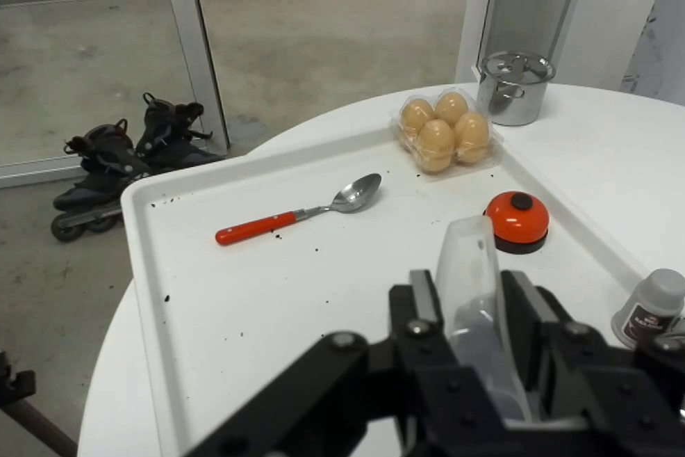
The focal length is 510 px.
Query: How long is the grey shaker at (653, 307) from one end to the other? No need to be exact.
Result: 74 millimetres.
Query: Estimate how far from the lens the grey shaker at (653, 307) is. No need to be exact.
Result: 411 millimetres.
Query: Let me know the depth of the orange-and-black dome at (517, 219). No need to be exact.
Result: 506 millimetres.
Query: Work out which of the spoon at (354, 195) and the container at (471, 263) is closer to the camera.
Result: The container.
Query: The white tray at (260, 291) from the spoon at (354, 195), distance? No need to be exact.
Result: 152 millimetres.
